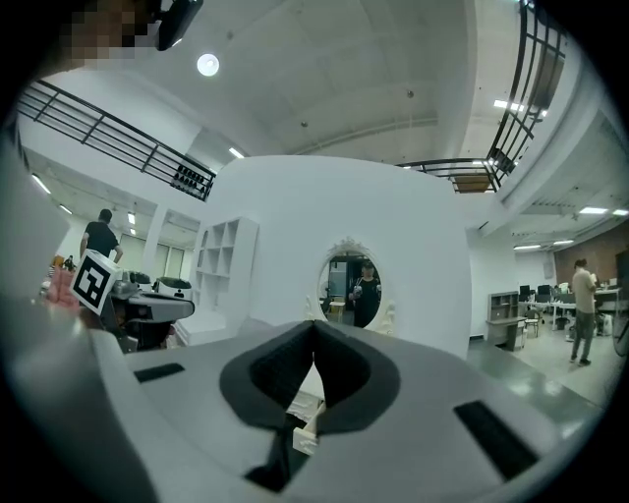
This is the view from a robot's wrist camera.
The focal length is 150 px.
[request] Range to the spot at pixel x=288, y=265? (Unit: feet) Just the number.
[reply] 4.3
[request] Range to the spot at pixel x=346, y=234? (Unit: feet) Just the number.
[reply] 3.6
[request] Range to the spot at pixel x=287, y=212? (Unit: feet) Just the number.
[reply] 4.9
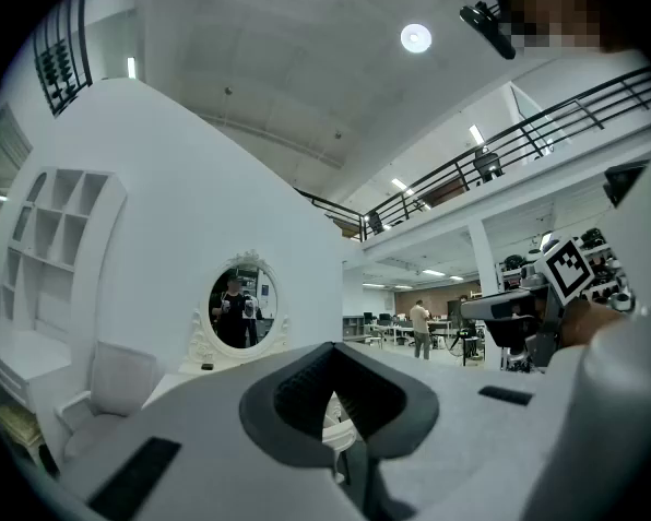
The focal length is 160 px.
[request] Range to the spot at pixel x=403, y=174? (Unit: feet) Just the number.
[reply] 15.4
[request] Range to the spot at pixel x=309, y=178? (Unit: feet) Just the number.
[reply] 19.0
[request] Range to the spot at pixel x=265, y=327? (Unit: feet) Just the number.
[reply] 3.5
